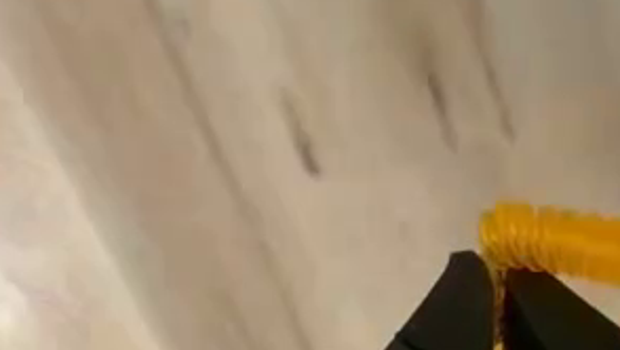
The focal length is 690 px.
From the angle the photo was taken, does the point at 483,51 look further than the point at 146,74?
No

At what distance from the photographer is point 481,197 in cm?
12.1

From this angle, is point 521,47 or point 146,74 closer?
point 521,47

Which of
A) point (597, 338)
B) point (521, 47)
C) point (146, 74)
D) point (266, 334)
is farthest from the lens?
point (266, 334)

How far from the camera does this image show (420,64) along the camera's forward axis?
0.371ft

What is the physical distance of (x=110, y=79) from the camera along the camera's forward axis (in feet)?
0.433

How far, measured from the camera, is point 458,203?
12.3cm

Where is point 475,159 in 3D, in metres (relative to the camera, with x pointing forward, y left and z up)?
(0.118, -0.029, 0.003)

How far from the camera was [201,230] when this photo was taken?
14.2 cm

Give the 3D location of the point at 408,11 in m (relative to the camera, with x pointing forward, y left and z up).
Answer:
(0.110, -0.016, 0.026)

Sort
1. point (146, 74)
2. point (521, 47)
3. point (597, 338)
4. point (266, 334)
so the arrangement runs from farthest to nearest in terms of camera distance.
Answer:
point (266, 334)
point (146, 74)
point (521, 47)
point (597, 338)

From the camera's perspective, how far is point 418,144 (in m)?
0.120

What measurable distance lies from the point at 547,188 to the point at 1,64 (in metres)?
0.103

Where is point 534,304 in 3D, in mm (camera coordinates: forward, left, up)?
(82, -28, -16)

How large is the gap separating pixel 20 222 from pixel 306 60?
0.075 metres

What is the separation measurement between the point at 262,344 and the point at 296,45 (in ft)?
0.223

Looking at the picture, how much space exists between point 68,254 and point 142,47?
0.052 meters

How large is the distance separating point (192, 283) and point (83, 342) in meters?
0.035

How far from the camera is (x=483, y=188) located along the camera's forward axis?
120mm

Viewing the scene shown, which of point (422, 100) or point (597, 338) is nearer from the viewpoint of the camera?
point (597, 338)

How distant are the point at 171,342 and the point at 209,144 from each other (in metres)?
0.052

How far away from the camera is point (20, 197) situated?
15.1 cm

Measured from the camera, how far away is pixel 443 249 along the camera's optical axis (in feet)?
0.420
